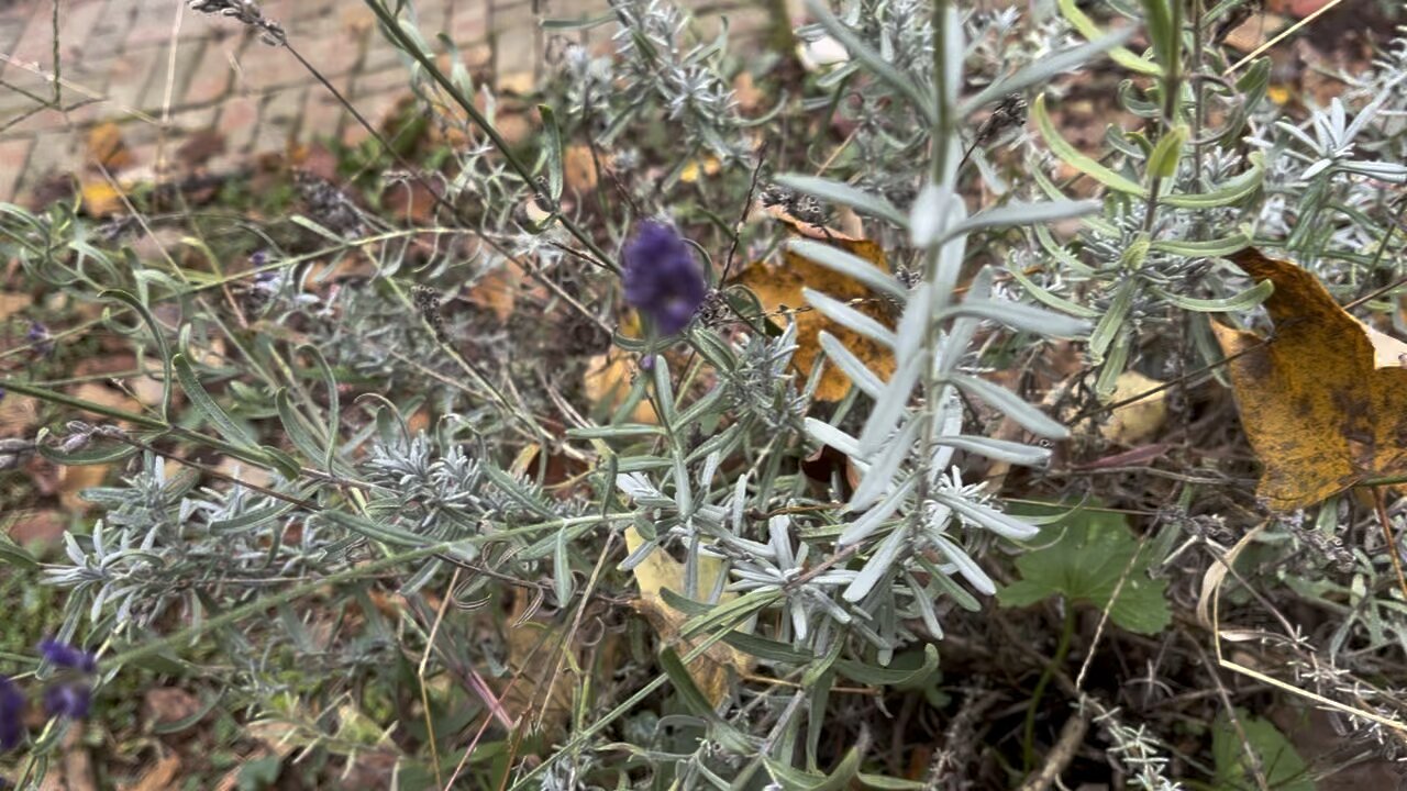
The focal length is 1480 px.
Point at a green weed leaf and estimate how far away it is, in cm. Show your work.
Pixel: (1090, 570)
Edges: (1028, 552), (1171, 611)
Apparent span = √((1171 - 1028)² + (611 - 552)²) = 155 px
Physical span ≈ 4.8 cm
Depth = focal length · physical span / apparent span = 1480 · 4.8 / 155 = 45.8 cm
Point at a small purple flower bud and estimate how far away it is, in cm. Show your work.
Pixel: (662, 278)
Edges: (643, 223), (679, 330)
Apparent span = √((679 - 643)² + (330 - 223)²) = 113 px
Physical span ≈ 2.2 cm
Depth = focal length · physical span / apparent span = 1480 · 2.2 / 113 = 28.8 cm
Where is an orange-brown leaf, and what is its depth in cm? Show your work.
Pixel: (812, 321)
Edges: (783, 252), (885, 379)
Apparent span = √((885 - 783)² + (379 - 252)²) = 163 px
Physical span ≈ 5.2 cm
Depth = focal length · physical span / apparent span = 1480 · 5.2 / 163 = 47.2 cm
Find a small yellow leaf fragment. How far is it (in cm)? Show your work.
Pixel: (673, 620)
Edges: (633, 528), (727, 694)
Apparent span = √((727 - 633)² + (694 - 528)²) = 191 px
Physical span ≈ 5.7 cm
Depth = focal length · physical span / apparent span = 1480 · 5.7 / 191 = 44.2 cm
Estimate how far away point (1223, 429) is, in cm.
49.2
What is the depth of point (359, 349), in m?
0.554
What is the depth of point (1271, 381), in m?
0.425
